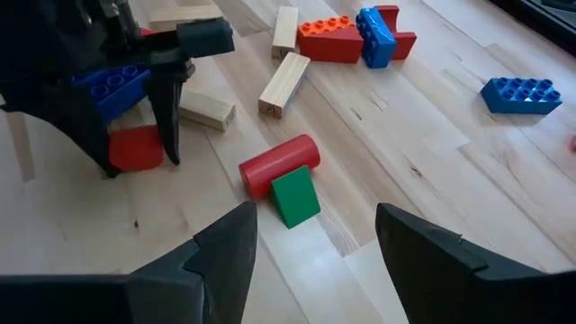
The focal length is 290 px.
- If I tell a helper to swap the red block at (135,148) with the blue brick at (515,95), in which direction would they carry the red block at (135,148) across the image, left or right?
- right
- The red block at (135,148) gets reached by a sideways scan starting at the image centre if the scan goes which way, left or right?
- left
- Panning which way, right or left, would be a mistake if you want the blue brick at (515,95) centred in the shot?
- left
